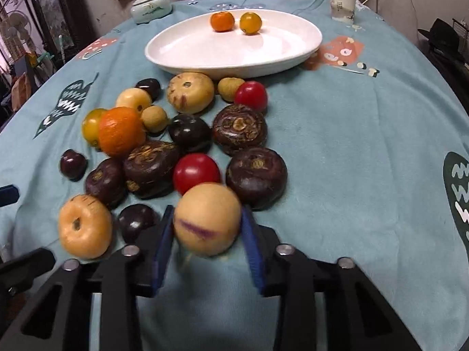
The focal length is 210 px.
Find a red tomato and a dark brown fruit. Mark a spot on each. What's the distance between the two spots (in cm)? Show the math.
Red tomato: at (197, 173), depth ≈ 12.8 cm
Dark brown fruit: at (257, 176), depth ≈ 12.4 cm
Difference across the image ≈ 3.6 cm
Depth difference = 12.8 - 12.4 = 0.4 cm
Distance = sqrt(difference across the image^2 + depth difference^2) = sqrt(3.6^2 + 0.4^2) = 3.6 cm
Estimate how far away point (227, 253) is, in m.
0.114
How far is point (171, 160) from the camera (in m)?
0.144
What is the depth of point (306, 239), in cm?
10.9
